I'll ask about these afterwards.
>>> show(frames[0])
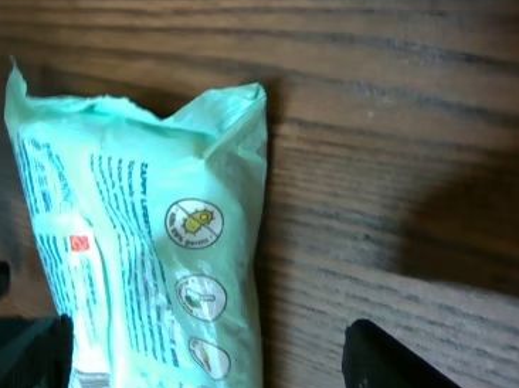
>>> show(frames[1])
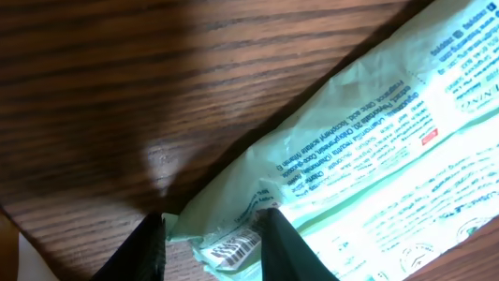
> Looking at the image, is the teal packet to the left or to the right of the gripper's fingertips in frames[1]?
Right
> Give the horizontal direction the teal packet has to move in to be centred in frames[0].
Right
